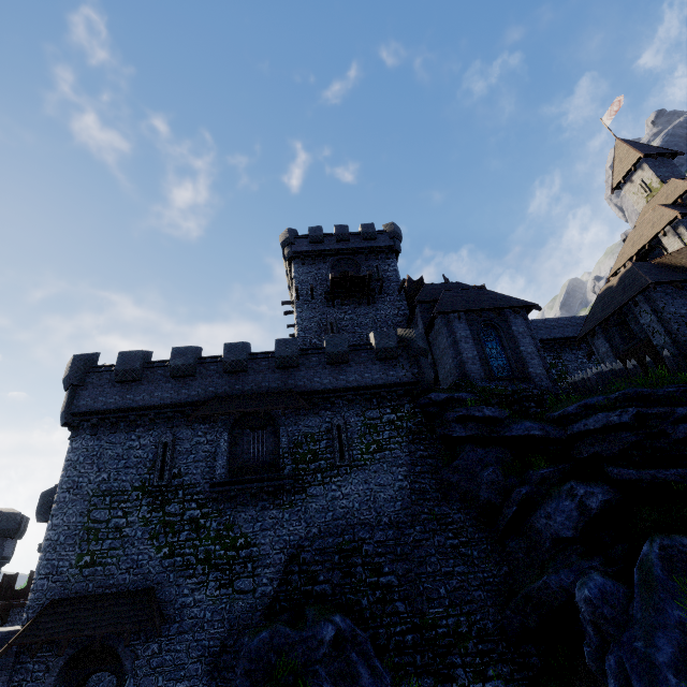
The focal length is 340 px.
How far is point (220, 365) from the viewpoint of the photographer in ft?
66.7

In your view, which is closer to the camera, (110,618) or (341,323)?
(110,618)

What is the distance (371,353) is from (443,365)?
5.34m

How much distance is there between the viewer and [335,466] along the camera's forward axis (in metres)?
18.1

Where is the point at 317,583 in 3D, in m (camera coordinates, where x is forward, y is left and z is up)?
(15.44, 1.18, -10.78)

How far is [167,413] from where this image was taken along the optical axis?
1897 centimetres

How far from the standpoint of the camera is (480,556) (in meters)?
15.8

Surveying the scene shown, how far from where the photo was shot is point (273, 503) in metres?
17.2

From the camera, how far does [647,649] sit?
28.7 feet

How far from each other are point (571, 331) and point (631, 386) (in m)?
24.3

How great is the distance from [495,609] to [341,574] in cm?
671

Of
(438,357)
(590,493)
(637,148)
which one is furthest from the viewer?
(637,148)

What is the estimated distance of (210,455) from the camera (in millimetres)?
18266

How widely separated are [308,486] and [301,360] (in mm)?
7082

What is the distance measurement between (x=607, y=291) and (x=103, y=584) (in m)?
34.8

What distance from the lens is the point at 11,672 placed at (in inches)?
550

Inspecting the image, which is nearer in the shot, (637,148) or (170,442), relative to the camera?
(170,442)

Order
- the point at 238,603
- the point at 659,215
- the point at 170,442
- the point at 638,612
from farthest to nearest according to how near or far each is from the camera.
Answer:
the point at 659,215, the point at 170,442, the point at 238,603, the point at 638,612

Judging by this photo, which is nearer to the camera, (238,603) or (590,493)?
(590,493)

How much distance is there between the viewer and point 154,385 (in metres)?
19.6

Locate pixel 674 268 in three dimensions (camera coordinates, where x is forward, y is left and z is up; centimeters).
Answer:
(2212, -2133, 481)

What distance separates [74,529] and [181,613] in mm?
6634

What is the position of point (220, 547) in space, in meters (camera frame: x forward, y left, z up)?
(16.28, 5.83, -9.69)
